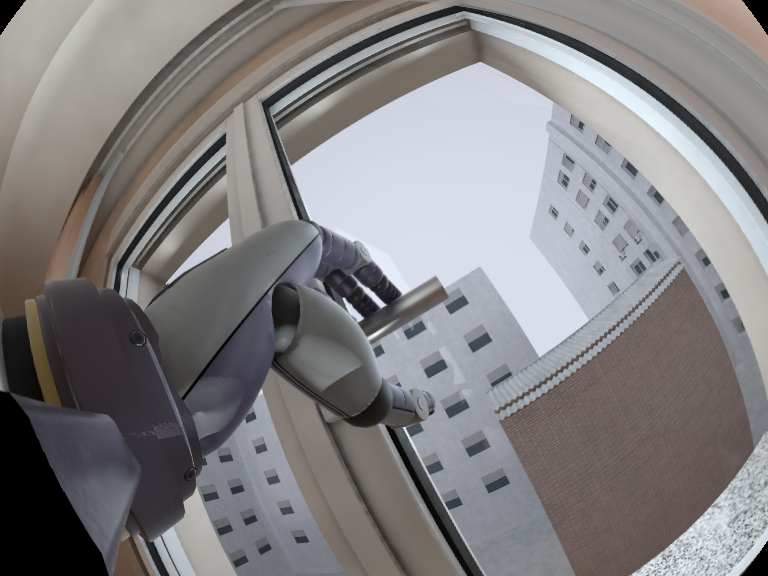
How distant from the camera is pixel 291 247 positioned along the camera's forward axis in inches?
3.84

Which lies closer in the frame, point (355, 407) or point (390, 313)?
point (355, 407)

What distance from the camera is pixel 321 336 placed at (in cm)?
8.1

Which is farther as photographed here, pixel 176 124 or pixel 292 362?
pixel 176 124

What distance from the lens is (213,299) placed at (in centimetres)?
5.9

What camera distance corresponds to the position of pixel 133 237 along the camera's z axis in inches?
24.32

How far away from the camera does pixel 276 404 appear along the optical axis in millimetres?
244

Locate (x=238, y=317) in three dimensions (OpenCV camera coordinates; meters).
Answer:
(-0.036, 0.007, 0.061)

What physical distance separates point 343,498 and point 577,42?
0.780 meters

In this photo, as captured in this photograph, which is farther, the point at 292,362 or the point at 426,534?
the point at 426,534

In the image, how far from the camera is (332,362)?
83 mm

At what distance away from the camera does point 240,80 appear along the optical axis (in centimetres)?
67.5

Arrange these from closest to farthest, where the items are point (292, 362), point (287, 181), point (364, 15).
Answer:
point (292, 362)
point (287, 181)
point (364, 15)

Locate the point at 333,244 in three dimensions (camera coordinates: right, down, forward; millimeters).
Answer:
(-27, -23, 146)

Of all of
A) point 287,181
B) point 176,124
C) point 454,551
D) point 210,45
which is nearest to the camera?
point 454,551

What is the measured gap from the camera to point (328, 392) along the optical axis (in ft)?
0.285

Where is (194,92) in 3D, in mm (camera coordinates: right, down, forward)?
(-817, -843, 783)

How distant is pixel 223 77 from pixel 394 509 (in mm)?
1432

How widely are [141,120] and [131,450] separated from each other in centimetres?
146.3

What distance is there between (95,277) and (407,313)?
1.367 metres

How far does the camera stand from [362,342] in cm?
9.4

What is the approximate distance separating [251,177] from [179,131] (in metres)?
0.850

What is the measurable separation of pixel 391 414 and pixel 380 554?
176 millimetres
